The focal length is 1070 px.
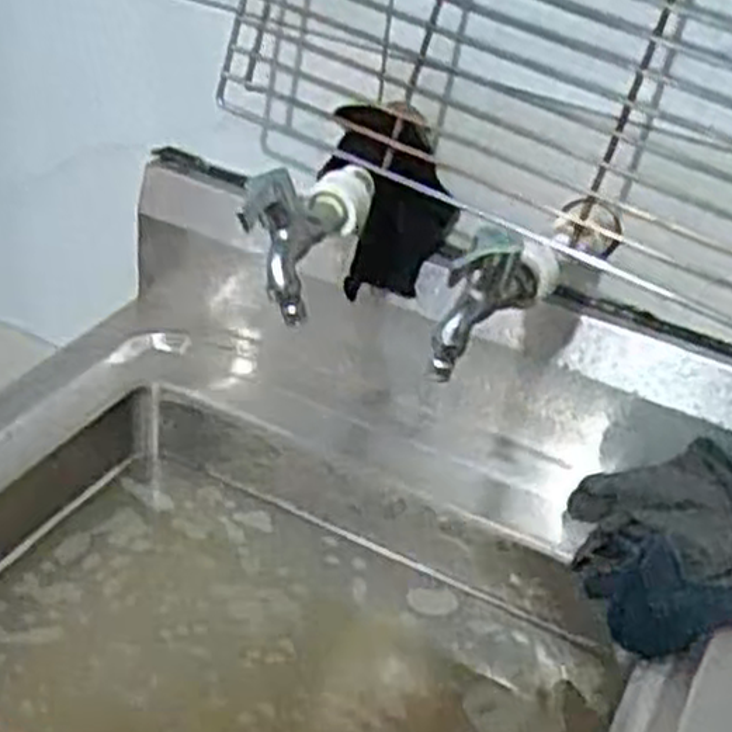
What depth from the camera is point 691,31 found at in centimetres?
72.0

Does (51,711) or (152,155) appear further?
(152,155)

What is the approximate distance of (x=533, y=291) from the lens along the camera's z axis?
72.3cm

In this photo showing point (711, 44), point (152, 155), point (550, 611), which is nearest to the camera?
point (711, 44)

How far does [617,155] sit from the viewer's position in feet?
2.447

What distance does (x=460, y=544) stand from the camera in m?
0.863

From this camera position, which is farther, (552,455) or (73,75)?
(73,75)

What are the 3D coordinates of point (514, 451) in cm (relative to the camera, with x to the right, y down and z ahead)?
(12.7, 7.3, 91.7)

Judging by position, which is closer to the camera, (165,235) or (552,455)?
(552,455)

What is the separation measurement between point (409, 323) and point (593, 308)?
0.165m

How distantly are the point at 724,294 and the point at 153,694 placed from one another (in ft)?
1.657

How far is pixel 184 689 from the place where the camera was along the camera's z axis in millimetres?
769

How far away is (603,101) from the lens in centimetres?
73.6

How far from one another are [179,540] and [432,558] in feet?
0.710

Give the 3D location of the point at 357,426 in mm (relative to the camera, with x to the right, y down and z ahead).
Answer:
(-7, 52, 929)

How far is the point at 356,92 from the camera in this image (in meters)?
0.823

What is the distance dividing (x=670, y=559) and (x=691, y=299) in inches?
7.59

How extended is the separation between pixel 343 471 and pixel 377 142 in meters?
0.277

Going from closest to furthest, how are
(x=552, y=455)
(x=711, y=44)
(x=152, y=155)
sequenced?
(x=711, y=44) < (x=552, y=455) < (x=152, y=155)

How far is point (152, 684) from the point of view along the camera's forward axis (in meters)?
0.773

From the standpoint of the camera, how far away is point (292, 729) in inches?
29.70

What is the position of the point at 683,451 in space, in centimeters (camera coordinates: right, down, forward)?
(25.1, 6.8, 85.4)

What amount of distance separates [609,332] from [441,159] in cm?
19.0
